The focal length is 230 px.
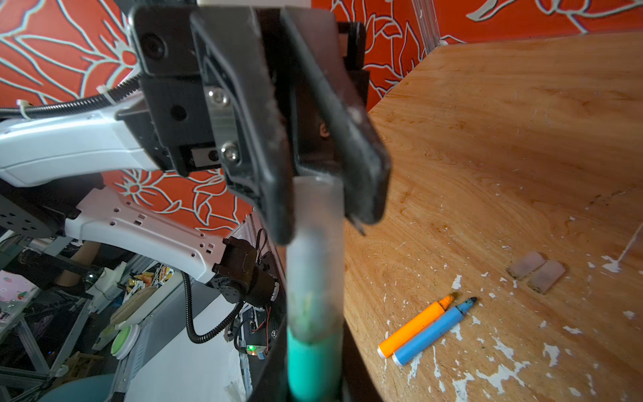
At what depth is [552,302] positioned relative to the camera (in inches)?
9.43

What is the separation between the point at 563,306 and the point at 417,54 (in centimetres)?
72.9

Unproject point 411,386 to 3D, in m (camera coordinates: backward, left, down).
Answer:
(-0.266, -0.115, 0.212)

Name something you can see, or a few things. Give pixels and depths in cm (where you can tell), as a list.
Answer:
- clear cap (315, 215)
- green pen (313, 362): 5.4 cm

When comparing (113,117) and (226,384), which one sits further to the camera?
(226,384)

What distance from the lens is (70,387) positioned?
0.908 m

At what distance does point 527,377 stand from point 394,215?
244 mm

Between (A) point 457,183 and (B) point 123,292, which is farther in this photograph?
(B) point 123,292

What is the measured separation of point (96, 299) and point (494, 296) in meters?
1.436

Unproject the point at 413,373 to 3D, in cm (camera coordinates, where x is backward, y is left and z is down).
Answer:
(-27.1, -12.0, 20.3)

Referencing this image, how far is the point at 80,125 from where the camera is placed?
0.672 ft

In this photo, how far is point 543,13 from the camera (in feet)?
1.526

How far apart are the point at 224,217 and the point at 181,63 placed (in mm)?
678

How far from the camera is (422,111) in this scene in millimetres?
546

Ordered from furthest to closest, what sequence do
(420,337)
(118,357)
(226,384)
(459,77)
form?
(118,357), (459,77), (226,384), (420,337)

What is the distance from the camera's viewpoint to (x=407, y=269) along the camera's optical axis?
0.347 m

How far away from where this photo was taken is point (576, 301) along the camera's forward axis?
23.1cm

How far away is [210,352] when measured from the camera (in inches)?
18.81
